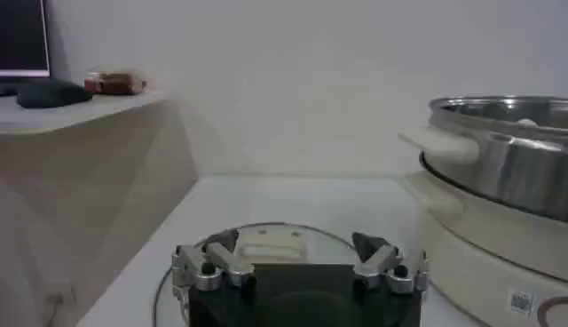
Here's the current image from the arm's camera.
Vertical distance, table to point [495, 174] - 171 mm
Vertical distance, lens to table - 270 mm
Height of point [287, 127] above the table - 119 mm
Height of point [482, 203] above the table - 139 mm
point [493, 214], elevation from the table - 131 mm
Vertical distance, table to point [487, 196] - 146 mm
